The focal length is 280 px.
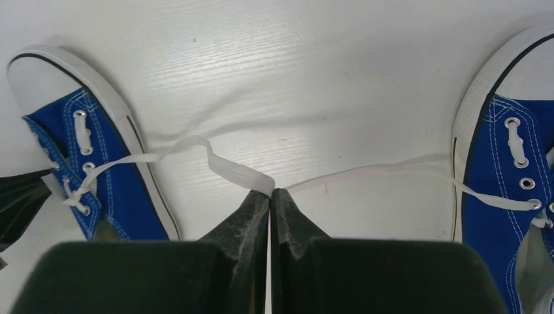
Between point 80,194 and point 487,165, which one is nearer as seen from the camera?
point 487,165

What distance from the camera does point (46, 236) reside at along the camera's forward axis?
1.176 feet

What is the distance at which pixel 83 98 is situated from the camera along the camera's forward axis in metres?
0.26

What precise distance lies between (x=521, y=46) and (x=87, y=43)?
1.244ft

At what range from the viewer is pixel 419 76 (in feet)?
0.83

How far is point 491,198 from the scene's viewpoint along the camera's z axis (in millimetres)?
230

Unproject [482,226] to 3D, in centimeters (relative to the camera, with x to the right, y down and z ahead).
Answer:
(18.7, 6.4, 25.1)

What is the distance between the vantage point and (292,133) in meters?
0.28

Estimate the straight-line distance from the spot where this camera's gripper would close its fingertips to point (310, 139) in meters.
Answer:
0.14

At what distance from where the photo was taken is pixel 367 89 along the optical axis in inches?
10.32

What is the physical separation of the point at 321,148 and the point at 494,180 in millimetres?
152

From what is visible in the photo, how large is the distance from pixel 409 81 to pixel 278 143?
13.6 cm

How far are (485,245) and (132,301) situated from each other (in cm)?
31.0

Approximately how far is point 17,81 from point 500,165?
435 mm

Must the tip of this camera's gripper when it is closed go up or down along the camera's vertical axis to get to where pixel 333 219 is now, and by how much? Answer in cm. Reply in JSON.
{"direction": "down", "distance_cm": 5.1}

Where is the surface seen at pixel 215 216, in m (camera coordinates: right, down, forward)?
(-0.067, 0.070, 0.322)

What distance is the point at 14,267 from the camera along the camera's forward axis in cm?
38.0

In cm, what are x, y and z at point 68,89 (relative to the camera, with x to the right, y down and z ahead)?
(-18.8, -6.1, 25.4)

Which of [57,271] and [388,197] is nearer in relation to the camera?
[57,271]

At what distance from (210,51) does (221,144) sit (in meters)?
0.09

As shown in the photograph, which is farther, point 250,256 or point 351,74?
point 351,74

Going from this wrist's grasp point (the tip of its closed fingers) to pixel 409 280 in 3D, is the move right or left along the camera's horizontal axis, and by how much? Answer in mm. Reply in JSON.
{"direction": "right", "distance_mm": 17}

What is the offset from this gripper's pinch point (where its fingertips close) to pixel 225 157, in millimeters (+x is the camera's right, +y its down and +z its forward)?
(-49, -16, 149)

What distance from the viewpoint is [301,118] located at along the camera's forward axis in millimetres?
278

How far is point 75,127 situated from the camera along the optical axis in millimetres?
261

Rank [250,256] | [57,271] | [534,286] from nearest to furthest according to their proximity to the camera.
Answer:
1. [57,271]
2. [250,256]
3. [534,286]

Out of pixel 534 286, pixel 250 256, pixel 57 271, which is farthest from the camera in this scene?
pixel 534 286
